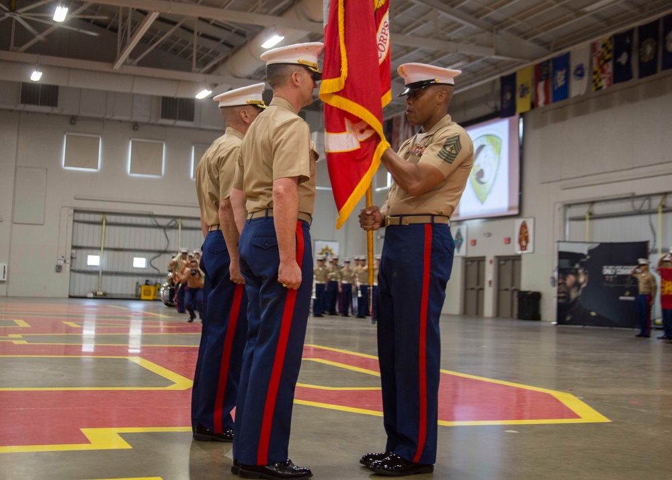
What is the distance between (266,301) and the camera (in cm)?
310

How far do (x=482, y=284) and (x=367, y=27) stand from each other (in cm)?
2256

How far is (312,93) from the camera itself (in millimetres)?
3475

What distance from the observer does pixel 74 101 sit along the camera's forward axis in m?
29.2

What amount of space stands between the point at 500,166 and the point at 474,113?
2.97m

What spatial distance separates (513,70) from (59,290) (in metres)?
20.2

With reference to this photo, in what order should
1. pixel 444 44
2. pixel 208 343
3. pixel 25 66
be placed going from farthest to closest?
pixel 25 66 → pixel 444 44 → pixel 208 343

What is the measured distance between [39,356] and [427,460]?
4.98 m

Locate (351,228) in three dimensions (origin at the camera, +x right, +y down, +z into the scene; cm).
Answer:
(72, -56, 3338)

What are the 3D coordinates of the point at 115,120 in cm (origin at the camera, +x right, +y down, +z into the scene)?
(-958, -522, 3050)

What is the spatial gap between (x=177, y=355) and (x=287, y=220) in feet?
17.0

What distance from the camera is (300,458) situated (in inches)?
133

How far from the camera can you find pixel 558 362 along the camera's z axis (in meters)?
8.65

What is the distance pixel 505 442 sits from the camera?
3.84 metres

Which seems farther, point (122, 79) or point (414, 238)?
point (122, 79)

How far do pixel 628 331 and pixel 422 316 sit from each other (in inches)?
628

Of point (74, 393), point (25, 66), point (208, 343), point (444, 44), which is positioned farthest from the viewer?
point (25, 66)

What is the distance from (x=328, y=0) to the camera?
388 centimetres

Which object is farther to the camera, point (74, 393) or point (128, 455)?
point (74, 393)

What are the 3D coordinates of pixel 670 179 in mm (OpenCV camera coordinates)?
(8826, -1585, 18453)

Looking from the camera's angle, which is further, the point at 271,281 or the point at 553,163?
the point at 553,163

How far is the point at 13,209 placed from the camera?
29.1 metres

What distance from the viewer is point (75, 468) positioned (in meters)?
2.99
